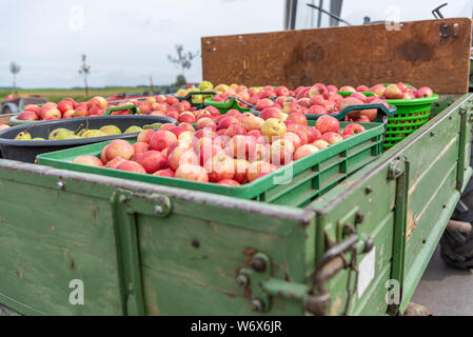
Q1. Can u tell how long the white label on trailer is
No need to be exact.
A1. 9cm

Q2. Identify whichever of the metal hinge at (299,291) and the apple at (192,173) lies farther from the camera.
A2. The apple

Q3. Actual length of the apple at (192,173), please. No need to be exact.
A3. 6cm

